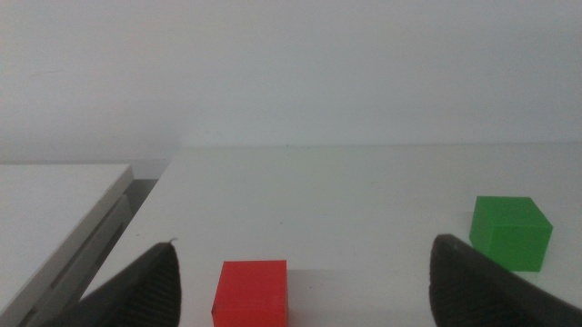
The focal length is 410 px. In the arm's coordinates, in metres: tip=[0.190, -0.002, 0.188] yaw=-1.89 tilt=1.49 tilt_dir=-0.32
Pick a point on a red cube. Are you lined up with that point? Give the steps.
Red cube: pixel (250, 292)
Where the gripper would land if lowered straight down: below the image
Offset right in the image ≈ -0.032 m
Offset up in the image ≈ 0.112 m
Image right, in the arm's axes = (cos(yaw), sin(yaw)) = (cos(-1.89), sin(-1.89)) = (-0.314, -0.949)
Image up, in the arm's axes = (-sin(yaw), cos(yaw)) = (0.949, -0.314)
Move = offset right * image right + offset up * image up = -0.032 * (-0.314, -0.949) + 0.112 * (0.949, -0.314) = (0.116, -0.005) m
Goal = tip + move = (0.190, -0.002) + (0.116, -0.005) = (0.306, -0.007) m
Length of the move = sqrt(0.116^2 + (-0.005)^2) = 0.116 m
Lined up (within 0.02 m)? 0.116 >= 0.02, so no
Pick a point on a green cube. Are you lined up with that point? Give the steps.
Green cube: pixel (511, 232)
Where the gripper would land if lowered straight down: below the image
Offset right in the image ≈ 0.191 m
Offset up in the image ≈ 0.202 m
Image right, in the arm's axes = (cos(yaw), sin(yaw)) = (cos(-1.89), sin(-1.89)) = (-0.314, -0.949)
Image up, in the arm's axes = (-sin(yaw), cos(yaw)) = (0.949, -0.314)
Move = offset right * image right + offset up * image up = 0.191 * (-0.314, -0.949) + 0.202 * (0.949, -0.314) = (0.132, -0.245) m
Goal = tip + move = (0.190, -0.002) + (0.132, -0.245) = (0.322, -0.247) m
Length of the move = sqrt(0.132^2 + (-0.245)^2) = 0.278 m
Lined up (within 0.02 m)? 0.278 >= 0.02, so no
